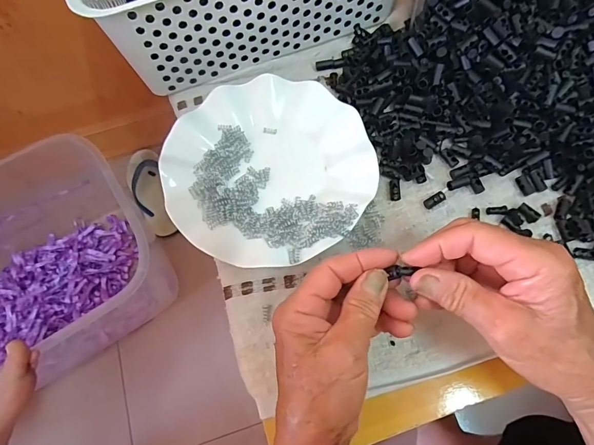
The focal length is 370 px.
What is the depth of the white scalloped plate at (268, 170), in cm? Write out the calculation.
Opposite edges: (159, 170), (379, 170)
Actual size ≈ 19.9 cm
Size in pixels = 379 - 159 = 220 px
Distance = focal length × actual size / size in pixels = 370 × 19.9 / 220 = 33.5 cm
